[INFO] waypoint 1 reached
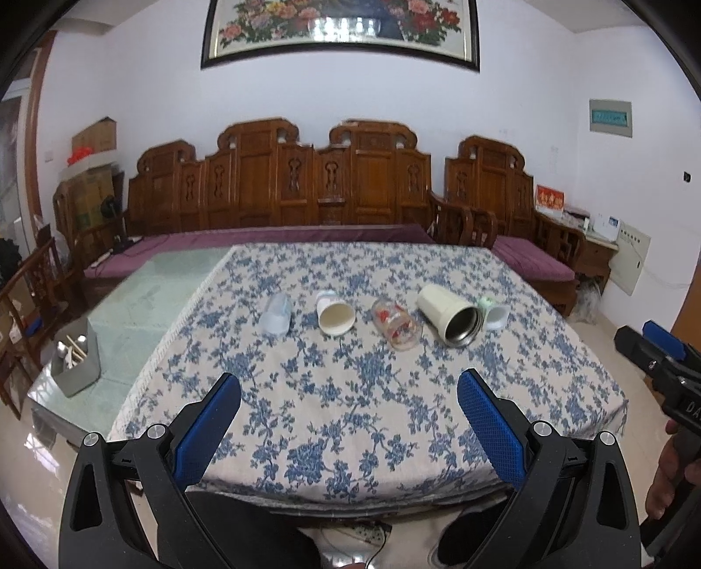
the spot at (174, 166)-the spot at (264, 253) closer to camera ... spot at (264, 253)
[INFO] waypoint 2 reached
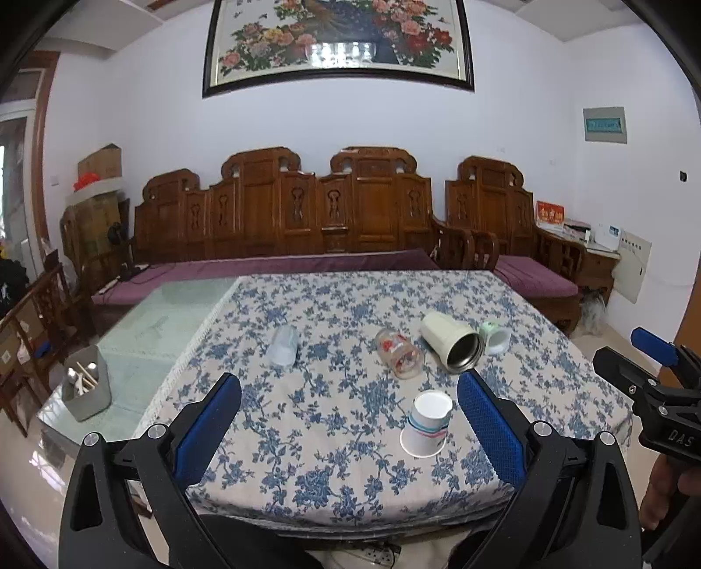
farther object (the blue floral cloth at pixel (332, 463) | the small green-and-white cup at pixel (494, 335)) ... small green-and-white cup
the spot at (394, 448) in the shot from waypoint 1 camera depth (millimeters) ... 314
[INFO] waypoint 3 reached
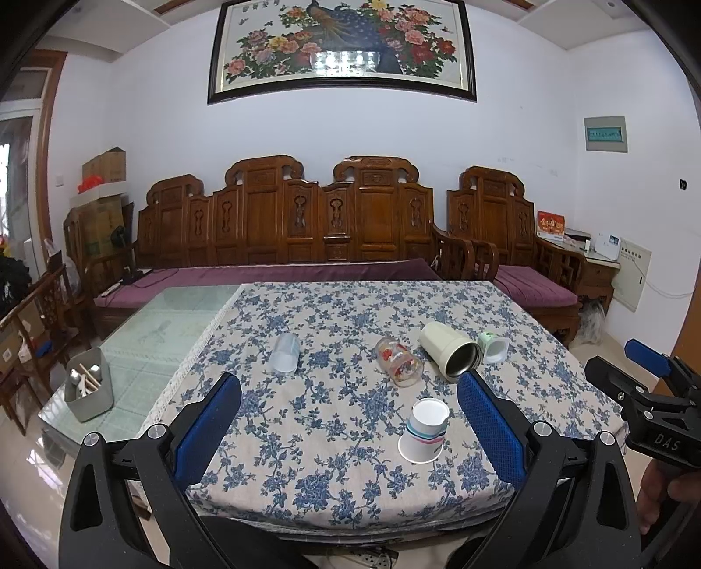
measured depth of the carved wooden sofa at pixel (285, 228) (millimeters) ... 1592
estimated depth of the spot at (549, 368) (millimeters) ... 502
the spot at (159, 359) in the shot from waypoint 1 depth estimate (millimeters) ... 422
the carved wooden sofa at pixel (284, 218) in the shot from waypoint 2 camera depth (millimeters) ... 1563
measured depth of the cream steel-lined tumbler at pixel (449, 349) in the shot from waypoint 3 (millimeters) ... 477
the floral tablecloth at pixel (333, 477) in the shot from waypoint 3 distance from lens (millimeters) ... 318
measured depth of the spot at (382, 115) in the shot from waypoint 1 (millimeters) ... 1352
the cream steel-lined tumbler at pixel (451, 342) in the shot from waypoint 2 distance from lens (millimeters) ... 461
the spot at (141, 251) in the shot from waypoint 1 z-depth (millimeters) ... 1237
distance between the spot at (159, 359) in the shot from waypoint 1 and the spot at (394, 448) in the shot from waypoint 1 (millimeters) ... 456
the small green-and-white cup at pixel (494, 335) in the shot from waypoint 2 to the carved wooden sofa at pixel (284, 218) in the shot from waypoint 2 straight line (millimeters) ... 1385
